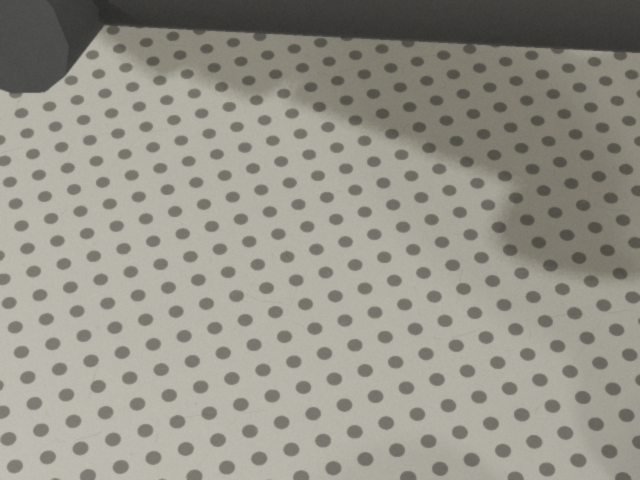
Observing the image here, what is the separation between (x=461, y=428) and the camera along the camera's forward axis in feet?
2.753

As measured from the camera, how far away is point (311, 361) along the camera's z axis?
34.06 inches

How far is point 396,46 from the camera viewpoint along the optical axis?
1.005 m

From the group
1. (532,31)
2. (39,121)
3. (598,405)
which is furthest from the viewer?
(39,121)

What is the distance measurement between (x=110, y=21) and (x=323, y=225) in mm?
324

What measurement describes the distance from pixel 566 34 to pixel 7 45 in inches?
7.99

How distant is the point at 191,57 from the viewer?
1.001 m

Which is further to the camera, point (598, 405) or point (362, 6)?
point (598, 405)

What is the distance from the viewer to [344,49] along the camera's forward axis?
1004 millimetres

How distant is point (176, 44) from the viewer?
1008 mm

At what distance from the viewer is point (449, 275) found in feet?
2.947

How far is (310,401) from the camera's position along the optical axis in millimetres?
850

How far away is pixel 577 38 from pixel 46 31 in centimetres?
18.7

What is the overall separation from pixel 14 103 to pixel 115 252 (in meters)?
0.130

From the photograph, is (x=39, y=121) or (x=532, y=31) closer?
(x=532, y=31)

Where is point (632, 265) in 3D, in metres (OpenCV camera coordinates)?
(0.168, 0.014, 0.901)

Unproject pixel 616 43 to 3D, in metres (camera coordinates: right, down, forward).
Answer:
(0.100, -0.066, 0.565)

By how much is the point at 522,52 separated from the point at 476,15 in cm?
44.1

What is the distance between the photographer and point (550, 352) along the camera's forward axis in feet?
2.843

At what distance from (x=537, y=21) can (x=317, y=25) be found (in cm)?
7.9

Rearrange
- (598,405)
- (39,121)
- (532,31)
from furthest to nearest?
(39,121)
(598,405)
(532,31)

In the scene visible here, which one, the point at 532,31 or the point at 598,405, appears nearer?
the point at 532,31

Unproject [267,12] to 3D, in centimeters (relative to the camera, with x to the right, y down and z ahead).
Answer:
(-1.8, -8.0, 58.9)
